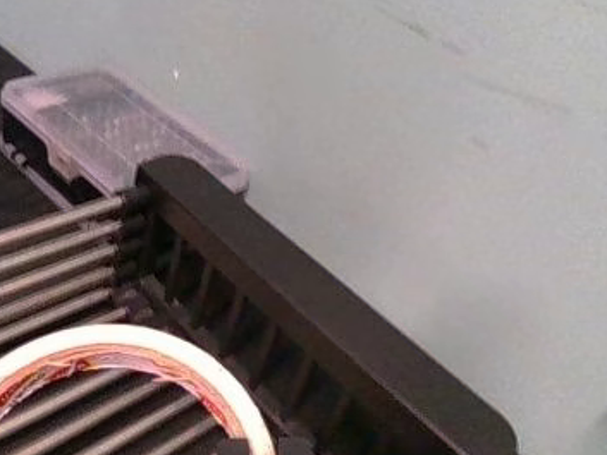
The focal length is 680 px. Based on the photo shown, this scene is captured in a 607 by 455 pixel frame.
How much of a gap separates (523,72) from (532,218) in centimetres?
6.7

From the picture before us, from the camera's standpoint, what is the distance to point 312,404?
0.308 meters

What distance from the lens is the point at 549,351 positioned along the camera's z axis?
340 mm

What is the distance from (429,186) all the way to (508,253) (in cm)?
5.2

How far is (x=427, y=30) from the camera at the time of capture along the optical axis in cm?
33.2

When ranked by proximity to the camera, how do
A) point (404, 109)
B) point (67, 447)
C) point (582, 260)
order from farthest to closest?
point (404, 109)
point (582, 260)
point (67, 447)

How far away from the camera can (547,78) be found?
30.3 cm

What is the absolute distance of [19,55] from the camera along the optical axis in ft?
1.925

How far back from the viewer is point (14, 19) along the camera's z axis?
57.4 centimetres

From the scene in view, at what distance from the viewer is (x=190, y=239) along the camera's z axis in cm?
32.6

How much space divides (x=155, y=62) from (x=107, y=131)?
0.073 metres

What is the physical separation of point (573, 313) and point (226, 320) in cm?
16.4

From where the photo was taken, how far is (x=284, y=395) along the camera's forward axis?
31.9 cm

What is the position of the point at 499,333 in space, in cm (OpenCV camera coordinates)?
(10.0, 5.5, 35.6)

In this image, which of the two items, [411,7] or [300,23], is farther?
[300,23]

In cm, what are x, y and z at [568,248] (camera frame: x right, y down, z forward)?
(11.9, 1.0, 31.8)

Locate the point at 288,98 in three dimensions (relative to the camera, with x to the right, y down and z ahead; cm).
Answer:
(-1.0, -7.6, 40.2)

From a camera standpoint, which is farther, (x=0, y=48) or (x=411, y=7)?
(x=0, y=48)

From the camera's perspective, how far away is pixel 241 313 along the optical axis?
1.044ft

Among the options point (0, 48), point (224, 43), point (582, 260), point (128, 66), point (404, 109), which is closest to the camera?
point (582, 260)

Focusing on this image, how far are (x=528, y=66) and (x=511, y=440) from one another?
0.522ft

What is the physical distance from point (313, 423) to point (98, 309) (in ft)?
0.429

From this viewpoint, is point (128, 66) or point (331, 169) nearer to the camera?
point (331, 169)
